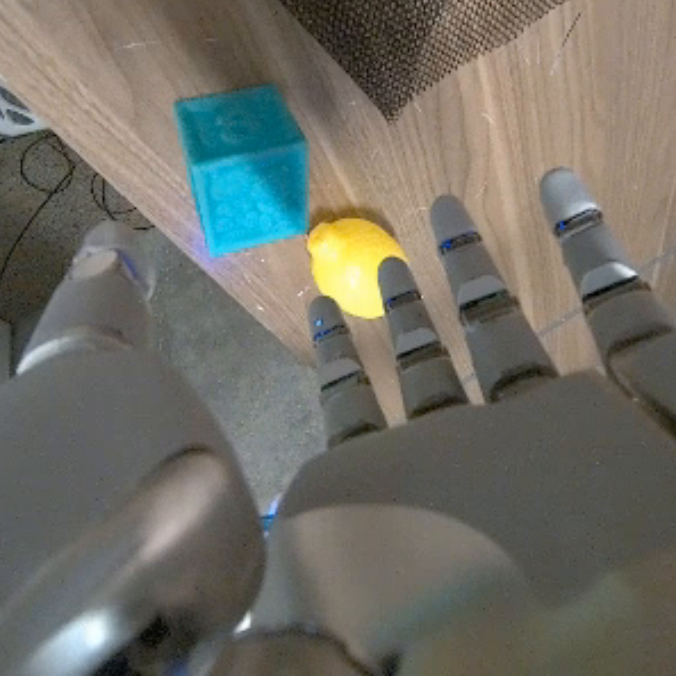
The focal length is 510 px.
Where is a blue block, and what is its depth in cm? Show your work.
Position in the image: (242, 139)
Edge pixels: (191, 179), (305, 155)
Apparent span = sqrt((305 - 191)^2 + (179 - 155)^2) = 116 px
Real span ≈ 5.5 cm
Distance = focal length * real span / apparent span = 510 * 5.5 / 116 = 24.2 cm
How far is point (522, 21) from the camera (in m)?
0.304
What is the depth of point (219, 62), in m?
0.255
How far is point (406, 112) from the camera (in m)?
0.320
